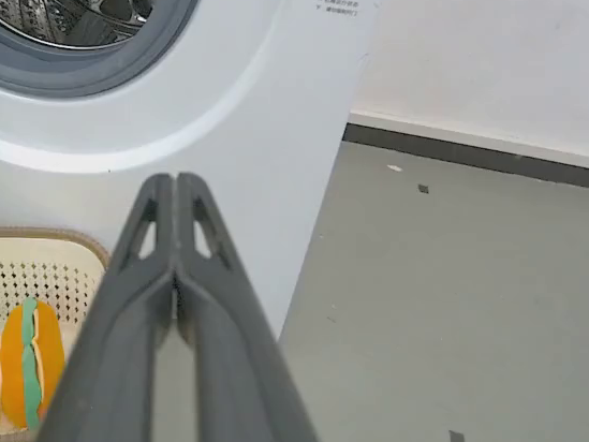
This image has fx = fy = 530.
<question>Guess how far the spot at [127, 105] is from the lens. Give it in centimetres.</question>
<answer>Approximately 47.5 cm</answer>
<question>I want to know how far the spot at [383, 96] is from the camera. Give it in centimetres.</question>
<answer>Approximately 98.5 cm</answer>
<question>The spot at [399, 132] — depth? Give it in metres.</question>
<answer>Approximately 1.027 m</answer>
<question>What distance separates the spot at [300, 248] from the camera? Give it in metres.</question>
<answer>Approximately 0.549 m</answer>
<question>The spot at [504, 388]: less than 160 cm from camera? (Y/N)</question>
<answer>Y</answer>
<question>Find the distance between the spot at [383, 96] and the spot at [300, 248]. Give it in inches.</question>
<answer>Approximately 20.7 in</answer>
